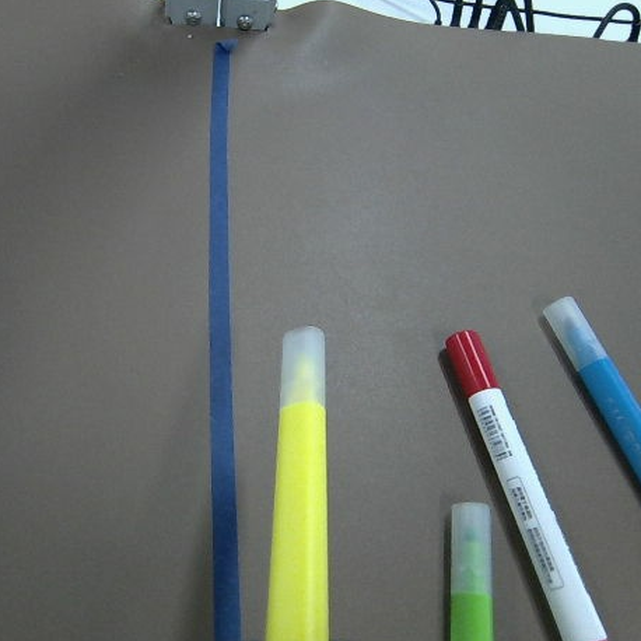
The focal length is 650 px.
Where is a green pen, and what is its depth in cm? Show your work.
Pixel: (469, 546)
Edge pixels: (451, 584), (490, 584)
Size in pixels = 490 - 451 = 39 px
Physical size: about 1.5 cm
Distance = focal length * physical size / size in pixels = 650 * 1.5 / 39 = 25.0 cm
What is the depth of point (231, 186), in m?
0.354
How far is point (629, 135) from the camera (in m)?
0.403
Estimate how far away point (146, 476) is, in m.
0.268
